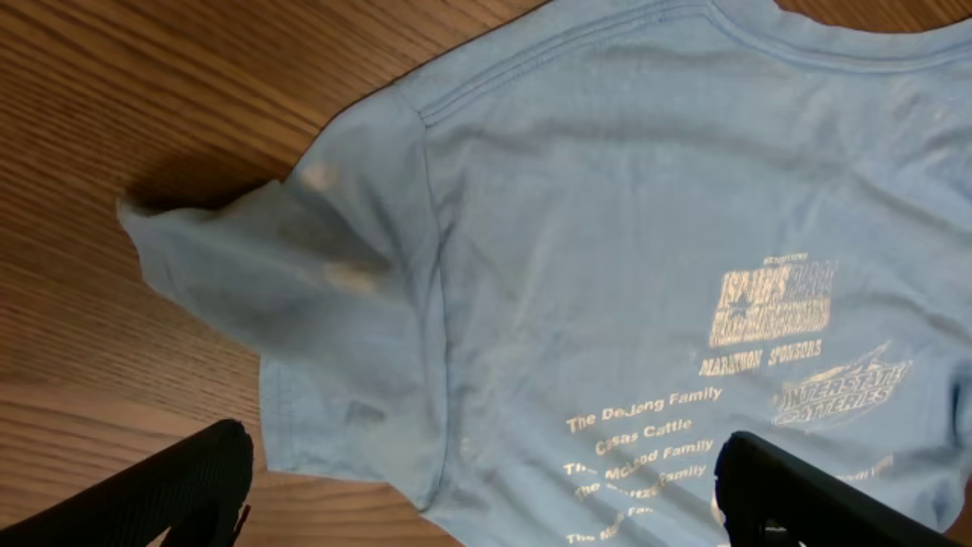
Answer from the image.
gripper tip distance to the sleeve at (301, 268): 6.5 inches
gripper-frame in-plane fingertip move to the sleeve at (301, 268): left 3.4 inches; down 1.1 inches
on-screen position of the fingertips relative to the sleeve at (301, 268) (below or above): below
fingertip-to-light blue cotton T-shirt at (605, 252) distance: 7.5 inches
